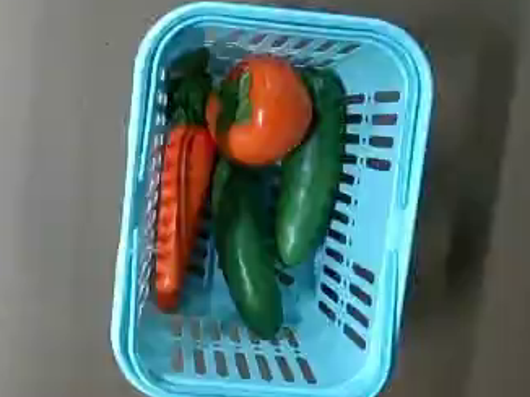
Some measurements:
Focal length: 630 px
**In 'from the camera, the tomato at column 260, row 111 is on the ___ of the ribbed orange carrot', which option is incorrect, right or left?**
left

**Poking the tomato at column 260, row 111 so it drifts toward the ribbed orange carrot: right or left side, as the camera sees it?**
right

**If this photo were rotated a quarter turn clockwise, which part would the shopping basket at column 389, row 279 end up in, top or bottom?**
bottom

